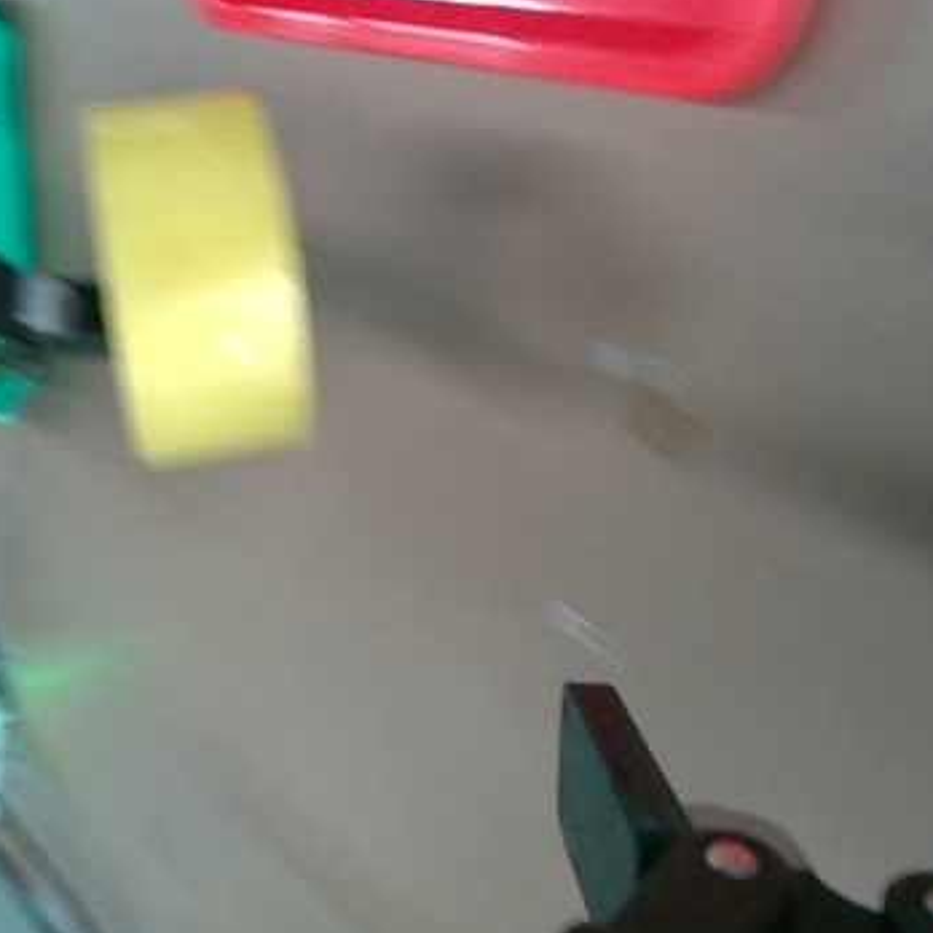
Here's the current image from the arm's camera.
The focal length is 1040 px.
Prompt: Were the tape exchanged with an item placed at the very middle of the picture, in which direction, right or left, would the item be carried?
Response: left

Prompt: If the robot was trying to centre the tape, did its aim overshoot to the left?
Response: no

